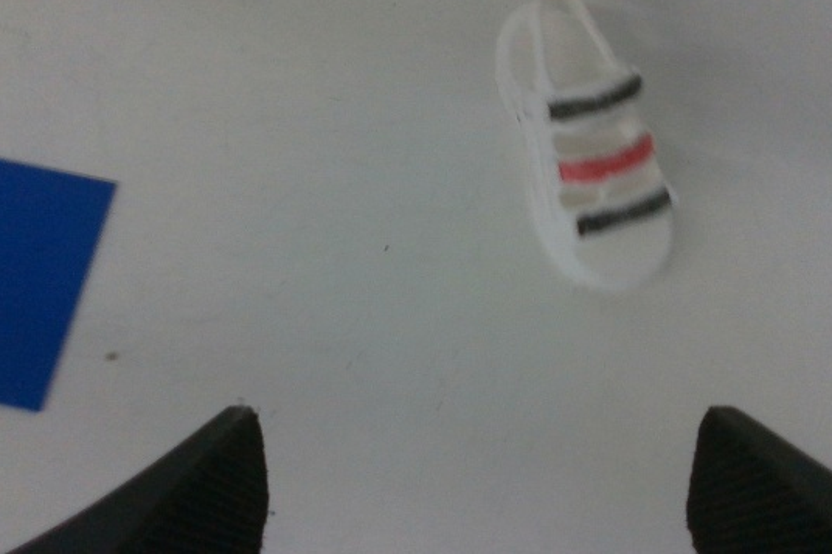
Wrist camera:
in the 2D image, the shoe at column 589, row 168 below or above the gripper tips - above
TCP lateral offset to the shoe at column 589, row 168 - right: 5.1 cm
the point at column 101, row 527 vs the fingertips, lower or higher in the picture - lower
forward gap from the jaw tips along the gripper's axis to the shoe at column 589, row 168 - 17.6 cm
